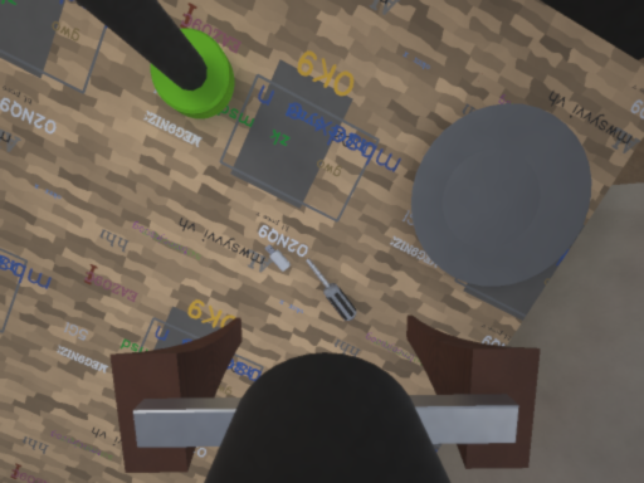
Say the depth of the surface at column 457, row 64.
28.8 cm
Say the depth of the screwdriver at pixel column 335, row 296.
30.6 cm
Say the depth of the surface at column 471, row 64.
28.8 cm
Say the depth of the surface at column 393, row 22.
28.2 cm
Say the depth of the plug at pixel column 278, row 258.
31.1 cm
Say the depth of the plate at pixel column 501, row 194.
30.6 cm
